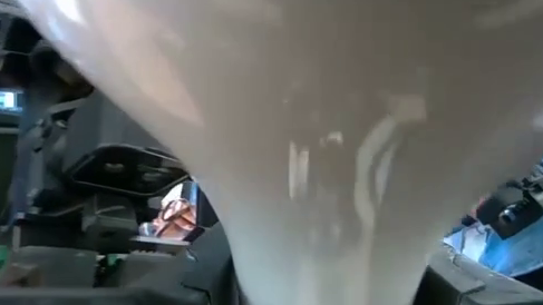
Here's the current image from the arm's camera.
* **sensor-to-point (252, 20) distance:** 45 mm
* **closer: point (398, 196) or point (11, 242):** point (398, 196)
* **point (281, 38) distance from viewpoint:** 46 mm
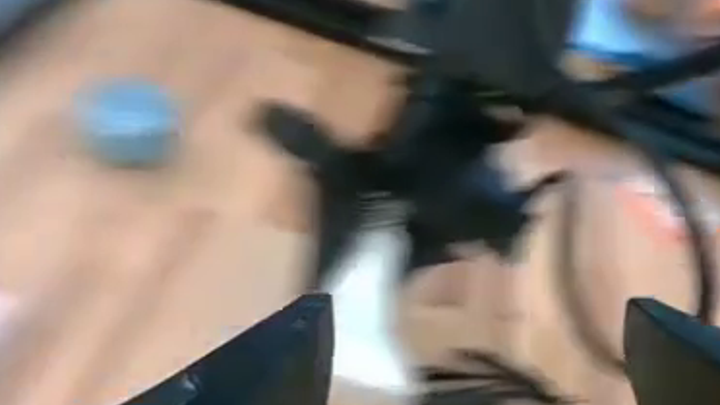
* **sensor-to-point (422, 185) distance:** 323 mm
* **closer: point (571, 312) or point (672, 157):** point (571, 312)
* **point (366, 384) distance from viewpoint:** 310 mm
